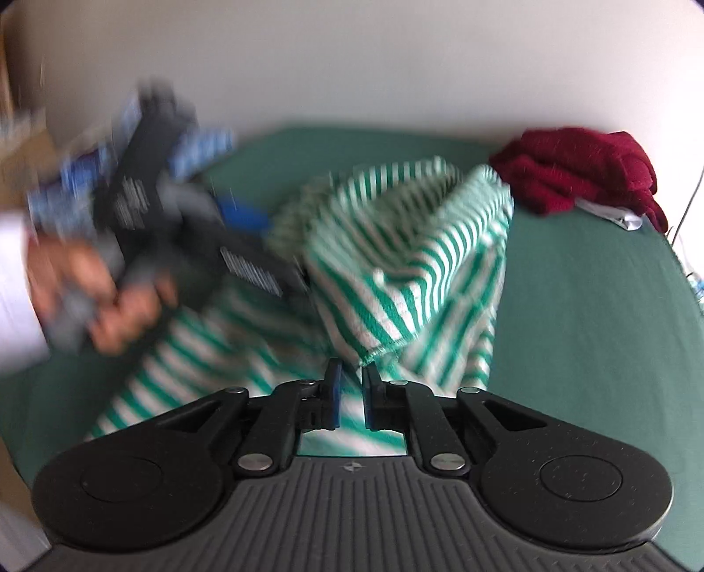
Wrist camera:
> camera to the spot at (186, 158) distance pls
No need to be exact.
Around 56 centimetres.
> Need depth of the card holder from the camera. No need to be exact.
I don't see any card holder in this image.
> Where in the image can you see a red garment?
(581, 167)
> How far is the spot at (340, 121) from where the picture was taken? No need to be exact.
I'd estimate 61 centimetres.
